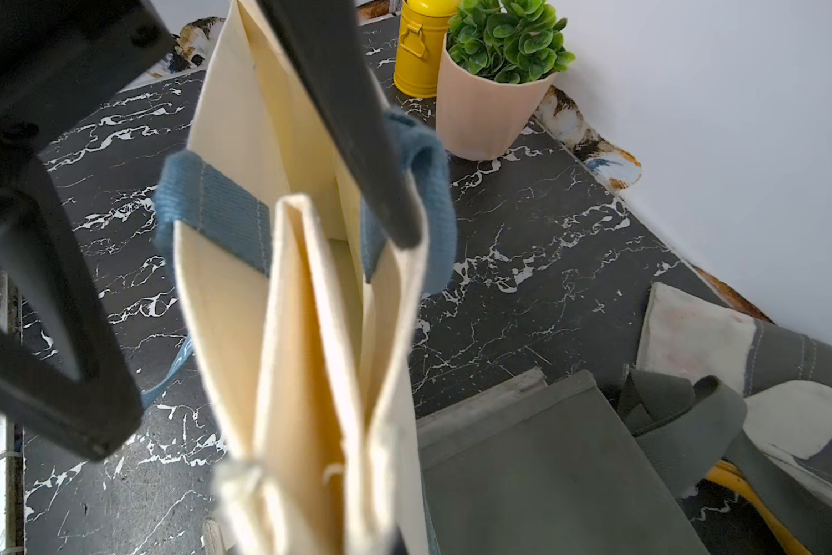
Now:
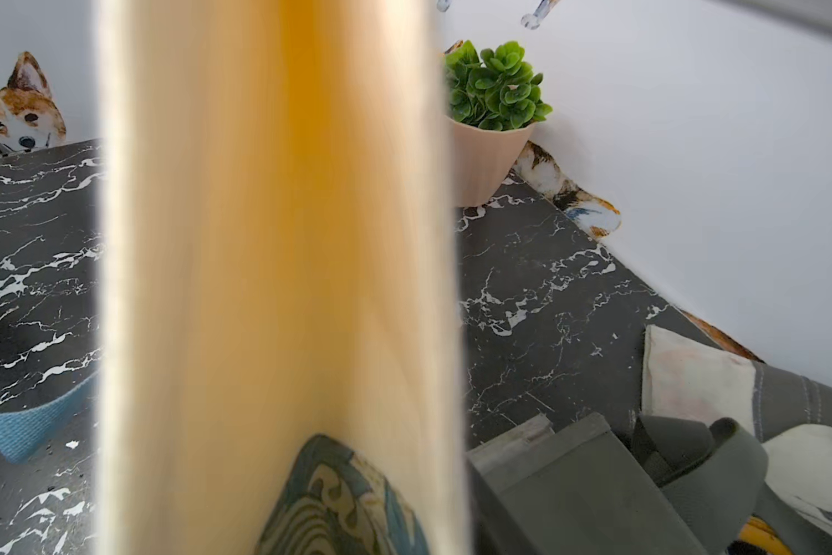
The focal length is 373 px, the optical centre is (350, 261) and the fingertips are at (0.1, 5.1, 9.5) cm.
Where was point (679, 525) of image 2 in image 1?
[648, 470]
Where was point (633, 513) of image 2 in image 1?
[608, 458]
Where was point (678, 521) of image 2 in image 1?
[647, 466]
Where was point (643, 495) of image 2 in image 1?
[619, 443]
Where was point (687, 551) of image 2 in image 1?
[651, 491]
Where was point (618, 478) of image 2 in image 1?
[598, 428]
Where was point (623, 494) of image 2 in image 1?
[600, 442]
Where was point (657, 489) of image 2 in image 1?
[632, 439]
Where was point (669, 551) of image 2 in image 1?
[636, 490]
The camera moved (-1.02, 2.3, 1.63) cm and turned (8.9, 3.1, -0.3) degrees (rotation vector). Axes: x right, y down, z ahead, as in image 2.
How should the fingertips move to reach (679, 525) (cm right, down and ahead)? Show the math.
In image 1: (648, 470)
Lens distortion: small, but non-square pixels can throw off triangulation
Estimated depth ≈ 23.1 cm
Right of the camera ≈ 20.5 cm
Down from the camera ≈ 15.3 cm
Offset = (right, down, depth) - fingertips = (20.5, 15.3, 23.1) - (0.1, 5.1, 9.5) = (20.4, 10.2, 13.6) cm
If I closed now, would that point be between the fingertips? no
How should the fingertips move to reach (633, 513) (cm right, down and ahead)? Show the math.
In image 1: (608, 458)
Lens distortion: small, but non-square pixels can throw off triangulation
Estimated depth ≈ 23.9 cm
Right of the camera ≈ 18.3 cm
Down from the camera ≈ 15.1 cm
Offset = (right, down, depth) - fingertips = (18.3, 15.1, 23.9) - (0.1, 5.1, 9.5) = (18.2, 10.0, 14.4) cm
If I closed now, would that point be between the fingertips? no
